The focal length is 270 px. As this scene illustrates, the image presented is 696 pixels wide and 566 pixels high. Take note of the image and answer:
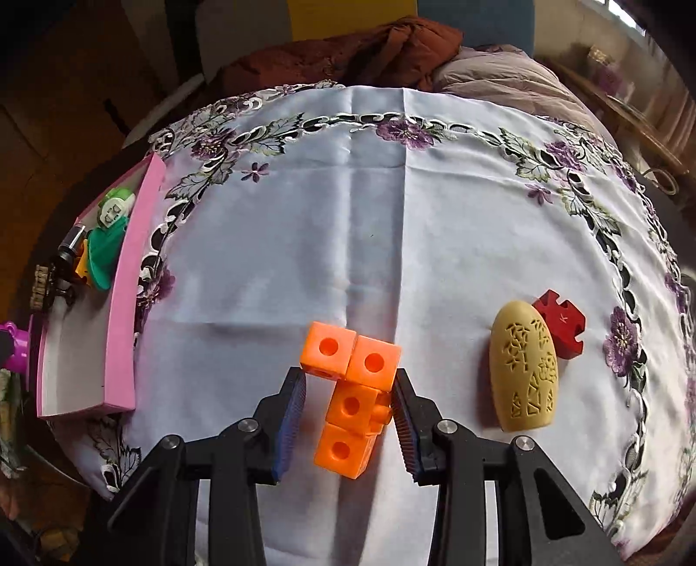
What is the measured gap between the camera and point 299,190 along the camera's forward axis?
20.1cm

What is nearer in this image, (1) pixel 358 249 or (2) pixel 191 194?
(1) pixel 358 249

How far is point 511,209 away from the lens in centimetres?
18.0

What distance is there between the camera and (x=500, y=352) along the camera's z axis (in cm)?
12.2

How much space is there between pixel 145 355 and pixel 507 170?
0.347 metres

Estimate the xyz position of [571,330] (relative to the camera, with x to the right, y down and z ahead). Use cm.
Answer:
(14.4, 1.6, 12.5)

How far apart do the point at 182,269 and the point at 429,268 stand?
18.3cm

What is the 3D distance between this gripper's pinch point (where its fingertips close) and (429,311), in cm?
6.3

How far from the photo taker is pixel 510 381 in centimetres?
11.3

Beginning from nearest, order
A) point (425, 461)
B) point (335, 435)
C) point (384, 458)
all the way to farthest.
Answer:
point (425, 461), point (335, 435), point (384, 458)

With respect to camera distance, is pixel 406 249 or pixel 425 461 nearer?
pixel 425 461

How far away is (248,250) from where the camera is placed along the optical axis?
0.182 meters

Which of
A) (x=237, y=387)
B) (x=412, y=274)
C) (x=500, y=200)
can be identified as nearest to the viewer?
(x=237, y=387)

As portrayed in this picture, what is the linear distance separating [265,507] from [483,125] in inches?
15.74

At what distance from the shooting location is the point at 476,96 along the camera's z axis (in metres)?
0.322

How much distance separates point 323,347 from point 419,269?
0.285 feet

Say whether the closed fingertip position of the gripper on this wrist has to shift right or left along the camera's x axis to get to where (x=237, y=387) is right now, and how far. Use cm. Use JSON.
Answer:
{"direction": "left", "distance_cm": 6.5}

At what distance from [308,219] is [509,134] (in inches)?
10.22

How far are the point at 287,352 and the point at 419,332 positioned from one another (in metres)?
0.076

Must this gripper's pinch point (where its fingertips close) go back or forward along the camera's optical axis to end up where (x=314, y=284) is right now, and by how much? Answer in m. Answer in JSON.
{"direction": "forward", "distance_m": 0.037}

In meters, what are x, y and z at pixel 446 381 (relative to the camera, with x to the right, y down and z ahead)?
(0.056, 0.042, 0.137)

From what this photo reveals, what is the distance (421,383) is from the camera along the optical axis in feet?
0.451

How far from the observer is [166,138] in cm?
28.6

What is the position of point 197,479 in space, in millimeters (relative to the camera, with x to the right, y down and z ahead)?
(-46, 54, 60)

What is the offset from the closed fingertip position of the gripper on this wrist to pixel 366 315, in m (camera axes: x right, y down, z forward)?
(0.011, -0.030, 0.026)

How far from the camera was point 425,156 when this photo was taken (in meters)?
0.209
